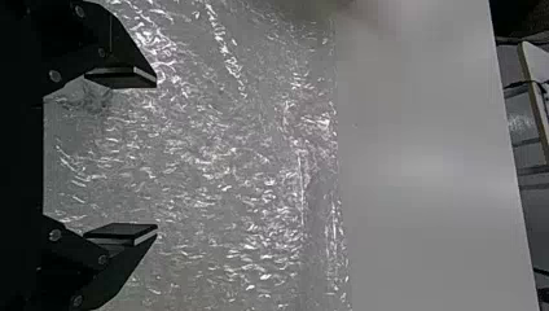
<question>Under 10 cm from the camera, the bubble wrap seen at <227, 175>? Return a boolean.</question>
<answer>False</answer>
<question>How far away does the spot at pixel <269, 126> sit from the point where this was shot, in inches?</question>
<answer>8.9 in</answer>
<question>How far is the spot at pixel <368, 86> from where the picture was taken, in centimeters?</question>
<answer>30.2 cm</answer>
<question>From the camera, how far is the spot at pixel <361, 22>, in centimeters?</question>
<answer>32.0 cm</answer>
